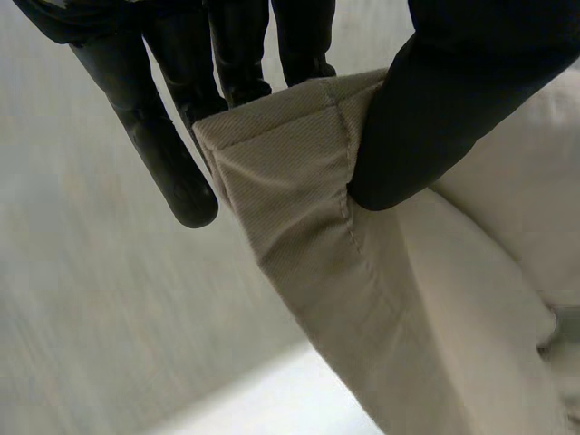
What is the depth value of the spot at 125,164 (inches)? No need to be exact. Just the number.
24
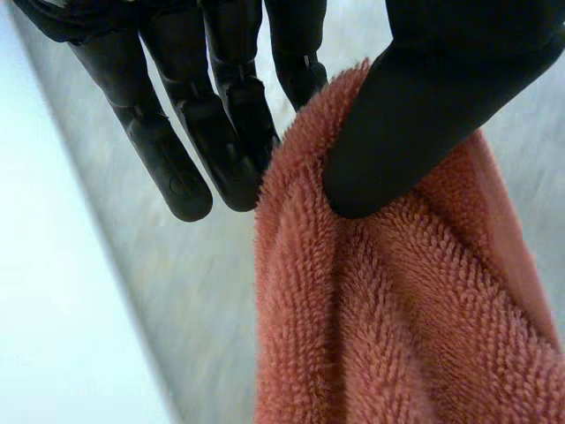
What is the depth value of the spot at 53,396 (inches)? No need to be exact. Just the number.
17
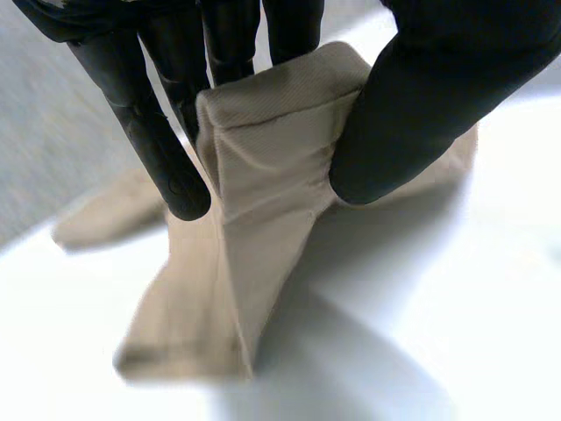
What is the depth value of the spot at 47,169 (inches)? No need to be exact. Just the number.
23
